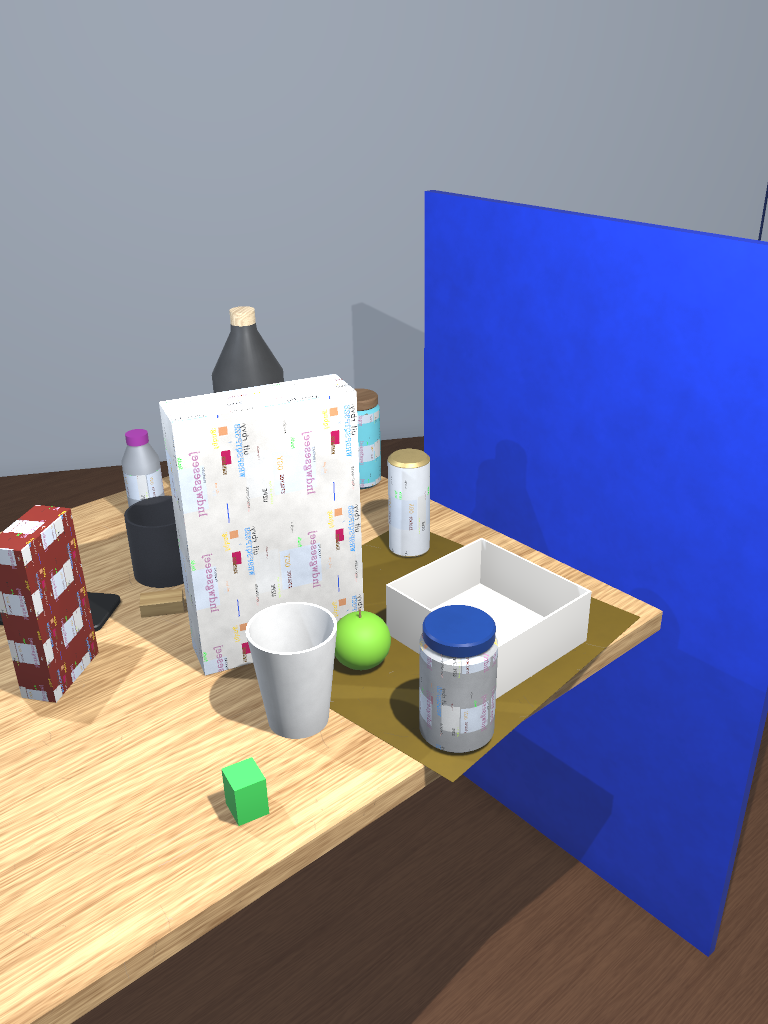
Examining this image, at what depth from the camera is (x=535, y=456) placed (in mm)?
1594

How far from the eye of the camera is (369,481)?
137.1cm

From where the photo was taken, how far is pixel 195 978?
1646mm

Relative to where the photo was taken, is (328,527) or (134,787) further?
(328,527)

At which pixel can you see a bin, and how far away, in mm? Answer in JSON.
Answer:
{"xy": [501, 597], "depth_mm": 1109}

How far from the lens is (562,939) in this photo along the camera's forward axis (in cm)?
170.2

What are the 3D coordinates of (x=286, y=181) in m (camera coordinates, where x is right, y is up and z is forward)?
(-0.339, 1.148, 3.232)

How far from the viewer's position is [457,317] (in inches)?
64.16

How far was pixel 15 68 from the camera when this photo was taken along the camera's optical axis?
114.93 inches

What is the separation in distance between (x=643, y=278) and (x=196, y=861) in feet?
3.219

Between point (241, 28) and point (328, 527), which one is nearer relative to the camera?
point (328, 527)

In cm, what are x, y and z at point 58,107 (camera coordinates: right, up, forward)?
(-104.7, 130.1, 299.1)

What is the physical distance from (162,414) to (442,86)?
8.872 feet

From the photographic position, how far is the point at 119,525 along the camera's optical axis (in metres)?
1.294

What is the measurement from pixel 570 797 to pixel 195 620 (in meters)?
1.107

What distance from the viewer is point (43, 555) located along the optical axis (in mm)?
907

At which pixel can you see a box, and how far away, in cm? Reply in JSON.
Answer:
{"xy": [45, 603], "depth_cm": 91.8}

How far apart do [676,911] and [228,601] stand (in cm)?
118.8
